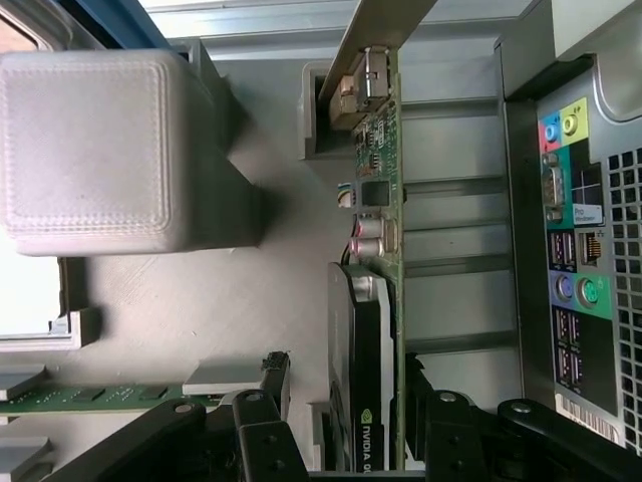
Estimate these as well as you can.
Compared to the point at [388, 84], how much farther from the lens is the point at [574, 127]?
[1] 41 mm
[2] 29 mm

1

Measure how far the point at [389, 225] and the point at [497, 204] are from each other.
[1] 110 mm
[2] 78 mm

1

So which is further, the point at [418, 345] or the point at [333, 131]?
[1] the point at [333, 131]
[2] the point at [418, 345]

2

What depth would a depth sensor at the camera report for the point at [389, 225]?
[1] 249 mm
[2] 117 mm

2

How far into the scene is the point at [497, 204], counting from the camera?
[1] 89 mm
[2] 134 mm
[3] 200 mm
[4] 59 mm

3

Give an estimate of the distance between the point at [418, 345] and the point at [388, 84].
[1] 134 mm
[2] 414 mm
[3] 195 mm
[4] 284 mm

1

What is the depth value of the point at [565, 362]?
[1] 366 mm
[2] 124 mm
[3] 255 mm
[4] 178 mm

4

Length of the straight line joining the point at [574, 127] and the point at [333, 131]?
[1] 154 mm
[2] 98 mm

2

